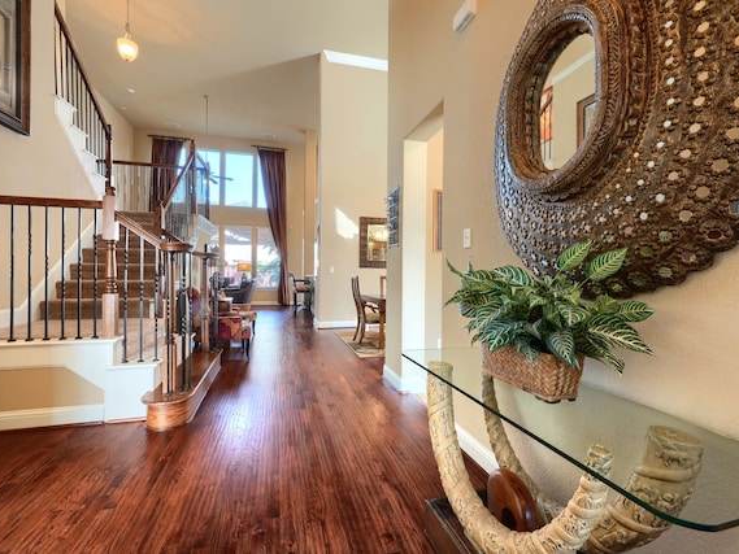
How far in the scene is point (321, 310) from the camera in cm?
678

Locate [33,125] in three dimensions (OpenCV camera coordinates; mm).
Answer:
(-3260, -1471, 3585)

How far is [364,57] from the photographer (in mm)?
6838

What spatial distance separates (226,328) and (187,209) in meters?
2.94

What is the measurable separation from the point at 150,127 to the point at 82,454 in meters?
10.2

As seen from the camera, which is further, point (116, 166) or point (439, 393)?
point (116, 166)

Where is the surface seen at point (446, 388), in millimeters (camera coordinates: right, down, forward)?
(293, 427, 1383)

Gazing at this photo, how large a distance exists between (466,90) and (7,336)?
357 centimetres

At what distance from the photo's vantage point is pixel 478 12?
6.89 ft

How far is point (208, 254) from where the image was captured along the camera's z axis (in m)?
3.44

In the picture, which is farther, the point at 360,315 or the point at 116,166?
the point at 116,166

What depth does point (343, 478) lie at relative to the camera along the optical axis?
1882mm

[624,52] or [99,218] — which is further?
[99,218]

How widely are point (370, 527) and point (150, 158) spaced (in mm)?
11187

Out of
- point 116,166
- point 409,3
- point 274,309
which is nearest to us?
point 409,3

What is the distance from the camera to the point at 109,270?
8.41ft

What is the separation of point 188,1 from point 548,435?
6.83 meters

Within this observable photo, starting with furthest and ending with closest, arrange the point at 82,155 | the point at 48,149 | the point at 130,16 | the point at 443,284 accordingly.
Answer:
the point at 130,16 → the point at 82,155 → the point at 48,149 → the point at 443,284

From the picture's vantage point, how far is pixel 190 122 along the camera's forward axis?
9551mm

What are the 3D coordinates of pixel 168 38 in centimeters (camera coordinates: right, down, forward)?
(-335, -397, 612)

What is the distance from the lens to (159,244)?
2.52 meters

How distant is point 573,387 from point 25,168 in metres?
4.70

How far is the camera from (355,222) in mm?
7045
